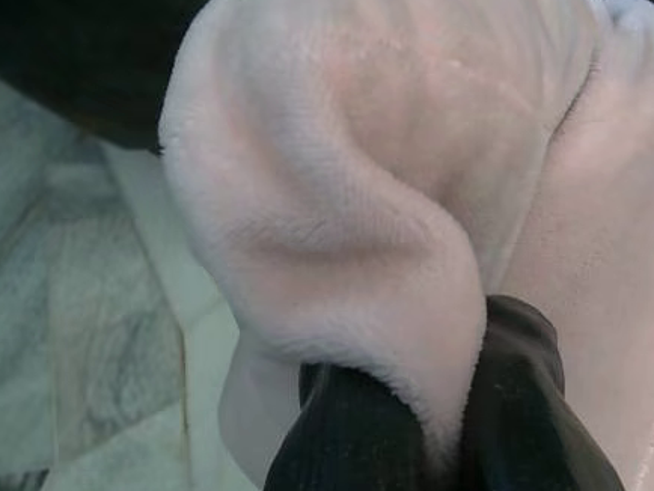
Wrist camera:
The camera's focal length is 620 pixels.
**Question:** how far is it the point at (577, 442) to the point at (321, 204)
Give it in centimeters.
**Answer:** They're about 3.6 centimeters apart.

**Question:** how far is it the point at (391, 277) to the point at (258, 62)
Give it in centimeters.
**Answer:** They're about 2.8 centimeters apart.

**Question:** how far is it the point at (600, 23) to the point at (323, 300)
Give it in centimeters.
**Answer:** They're about 7.7 centimeters apart.

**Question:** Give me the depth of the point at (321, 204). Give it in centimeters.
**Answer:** Somewhere near 6.7 centimeters.

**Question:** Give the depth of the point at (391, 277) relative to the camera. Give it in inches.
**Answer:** The depth is 2.6 inches.

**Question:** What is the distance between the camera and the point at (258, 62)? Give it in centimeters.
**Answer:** It's 7.0 centimeters away.

